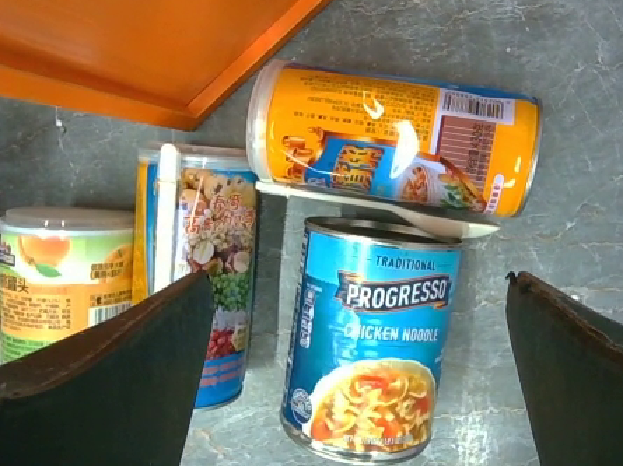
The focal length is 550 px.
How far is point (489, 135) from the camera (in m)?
0.260
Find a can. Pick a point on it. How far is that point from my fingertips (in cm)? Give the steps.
Where the fingertips would meet: pixel (357, 291), depth: about 14.9 cm
Can: pixel (378, 283), depth: about 25.3 cm
Ahead = object depth - fingertip depth = 25.3 - 14.9 = 10.4 cm
Right of the fingertips: about 0.9 cm
Down from the fingertips: about 0.8 cm
Straight-line distance = sqrt(ahead^2 + right^2 + down^2) = sqrt(10.4^2 + 0.9^2 + 0.8^2) = 10.5 cm
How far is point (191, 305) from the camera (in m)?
0.133
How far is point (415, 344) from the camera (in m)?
0.262
